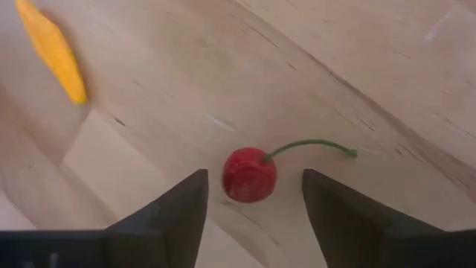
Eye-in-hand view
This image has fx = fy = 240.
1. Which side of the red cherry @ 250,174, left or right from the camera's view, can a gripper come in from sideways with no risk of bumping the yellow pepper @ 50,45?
right
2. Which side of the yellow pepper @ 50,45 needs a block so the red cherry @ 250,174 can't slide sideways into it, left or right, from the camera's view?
right
